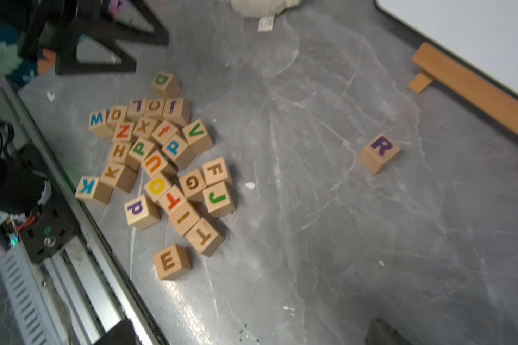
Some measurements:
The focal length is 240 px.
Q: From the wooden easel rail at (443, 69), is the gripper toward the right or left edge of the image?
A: Left.
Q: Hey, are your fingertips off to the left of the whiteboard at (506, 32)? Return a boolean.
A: True
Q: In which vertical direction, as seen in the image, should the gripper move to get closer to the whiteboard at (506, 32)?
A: Up.
